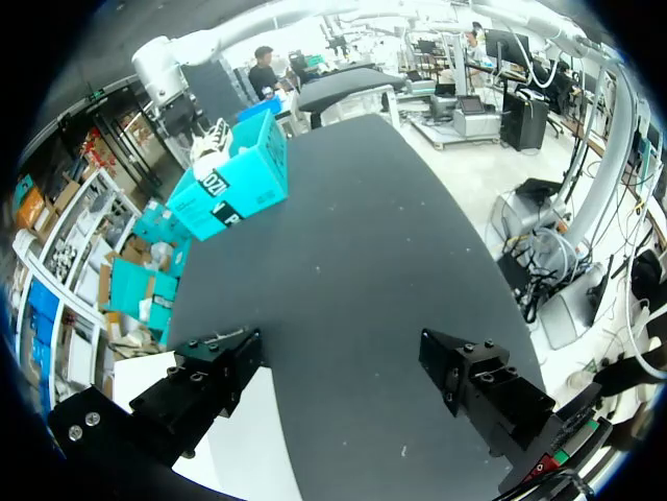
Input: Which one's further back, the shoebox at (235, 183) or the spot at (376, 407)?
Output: the shoebox at (235, 183)
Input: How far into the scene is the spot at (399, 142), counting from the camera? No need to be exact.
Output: approx. 54 centimetres
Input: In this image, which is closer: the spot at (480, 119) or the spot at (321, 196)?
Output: the spot at (321, 196)
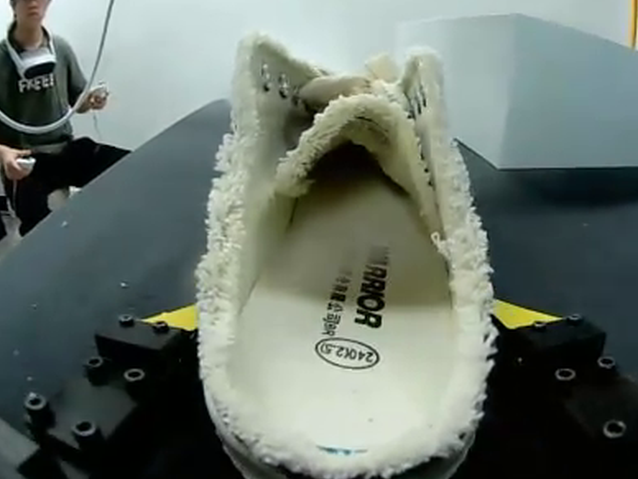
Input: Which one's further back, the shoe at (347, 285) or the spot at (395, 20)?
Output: the spot at (395, 20)
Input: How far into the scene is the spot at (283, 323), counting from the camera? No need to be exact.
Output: approx. 10 centimetres
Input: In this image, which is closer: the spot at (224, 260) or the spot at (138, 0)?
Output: the spot at (224, 260)
